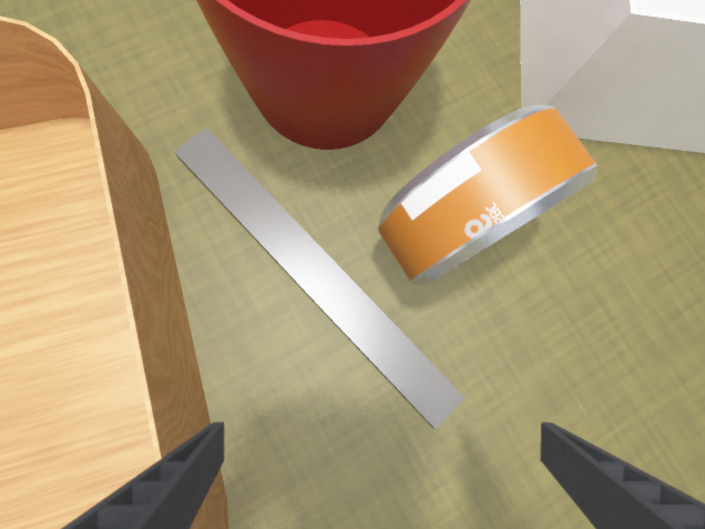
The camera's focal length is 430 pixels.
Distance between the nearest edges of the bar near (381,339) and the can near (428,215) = 2.2 cm
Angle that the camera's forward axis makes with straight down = 13°
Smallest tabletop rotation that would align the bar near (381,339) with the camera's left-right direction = 46°
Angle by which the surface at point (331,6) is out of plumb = 12°
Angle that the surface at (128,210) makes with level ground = 90°
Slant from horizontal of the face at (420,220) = 56°
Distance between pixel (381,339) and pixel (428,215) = 7.5 cm
